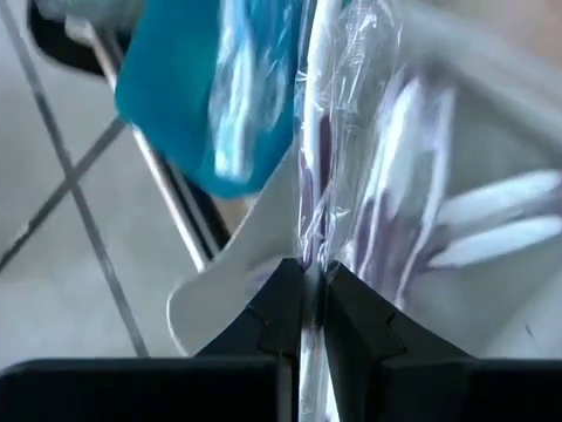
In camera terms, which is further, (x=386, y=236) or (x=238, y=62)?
(x=238, y=62)

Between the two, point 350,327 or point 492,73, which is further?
point 492,73

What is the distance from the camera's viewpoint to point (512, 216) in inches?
7.28

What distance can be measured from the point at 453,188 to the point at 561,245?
5.7 centimetres

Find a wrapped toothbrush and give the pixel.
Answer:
(320, 176)

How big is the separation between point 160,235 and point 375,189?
1524 millimetres

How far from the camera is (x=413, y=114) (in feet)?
0.613

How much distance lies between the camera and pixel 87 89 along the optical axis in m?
1.844

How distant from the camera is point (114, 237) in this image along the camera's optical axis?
1.759 m

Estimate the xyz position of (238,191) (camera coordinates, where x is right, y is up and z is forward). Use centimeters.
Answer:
(-2.4, 1.1, 21.7)

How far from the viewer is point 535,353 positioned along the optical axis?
18.7cm

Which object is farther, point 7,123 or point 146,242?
point 7,123

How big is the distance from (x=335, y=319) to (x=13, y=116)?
271.5 centimetres

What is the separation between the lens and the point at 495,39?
0.636ft

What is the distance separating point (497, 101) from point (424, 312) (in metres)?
0.119

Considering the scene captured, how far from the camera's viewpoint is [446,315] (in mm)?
206

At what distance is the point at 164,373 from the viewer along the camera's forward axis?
0.035 meters

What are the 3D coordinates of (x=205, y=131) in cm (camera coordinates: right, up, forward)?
(-4.5, 4.7, 22.8)
